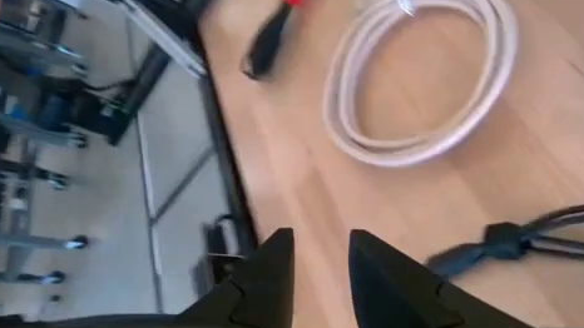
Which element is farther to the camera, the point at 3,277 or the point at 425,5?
the point at 3,277

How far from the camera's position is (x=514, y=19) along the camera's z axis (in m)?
0.25

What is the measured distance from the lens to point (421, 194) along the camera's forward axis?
0.27m

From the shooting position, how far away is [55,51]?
462.6 centimetres

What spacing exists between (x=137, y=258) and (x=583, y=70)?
2671mm

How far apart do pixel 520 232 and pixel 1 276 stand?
4.02 metres

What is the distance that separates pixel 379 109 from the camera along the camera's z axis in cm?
31.6

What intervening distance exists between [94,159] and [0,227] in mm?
932

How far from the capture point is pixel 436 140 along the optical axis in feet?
0.82

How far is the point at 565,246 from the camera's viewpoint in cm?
20.3

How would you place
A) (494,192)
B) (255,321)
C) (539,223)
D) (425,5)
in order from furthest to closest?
1. (425,5)
2. (494,192)
3. (539,223)
4. (255,321)

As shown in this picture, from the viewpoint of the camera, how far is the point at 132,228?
270.3 cm

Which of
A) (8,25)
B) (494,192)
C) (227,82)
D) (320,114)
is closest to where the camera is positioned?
(494,192)

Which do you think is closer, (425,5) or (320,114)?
(425,5)

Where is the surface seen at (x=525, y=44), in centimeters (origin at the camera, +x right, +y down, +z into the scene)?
(14.0, -7.1, 24.6)

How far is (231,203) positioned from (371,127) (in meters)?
0.18

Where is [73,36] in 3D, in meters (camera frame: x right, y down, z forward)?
(-2.743, -1.594, 5.097)

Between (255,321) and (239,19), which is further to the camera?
(239,19)

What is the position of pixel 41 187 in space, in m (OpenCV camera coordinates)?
(-2.435, 0.226, 3.907)

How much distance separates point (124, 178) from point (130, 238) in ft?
1.80

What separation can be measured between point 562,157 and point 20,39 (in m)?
5.51

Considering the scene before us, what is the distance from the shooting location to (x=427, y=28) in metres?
0.30

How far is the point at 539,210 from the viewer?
0.714 ft
